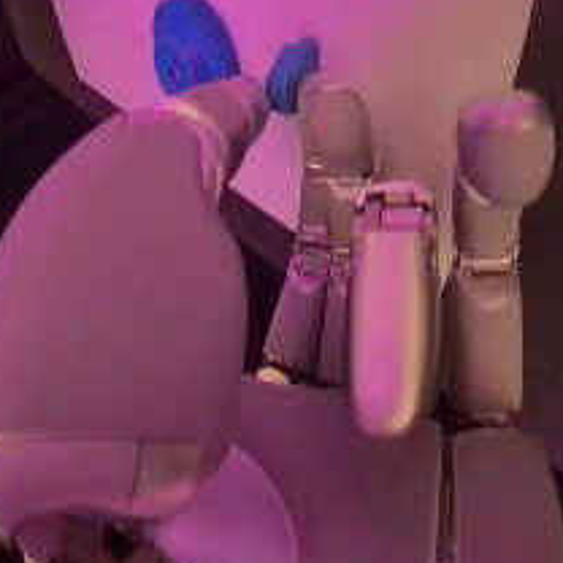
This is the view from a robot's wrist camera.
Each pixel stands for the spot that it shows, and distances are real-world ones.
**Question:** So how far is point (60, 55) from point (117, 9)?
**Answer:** 19.7 cm

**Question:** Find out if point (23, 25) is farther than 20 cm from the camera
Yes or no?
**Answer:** yes

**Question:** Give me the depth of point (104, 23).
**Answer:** 22.4 cm

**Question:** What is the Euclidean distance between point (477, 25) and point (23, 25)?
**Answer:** 56.3 cm

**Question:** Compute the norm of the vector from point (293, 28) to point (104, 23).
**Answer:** 18.5 cm

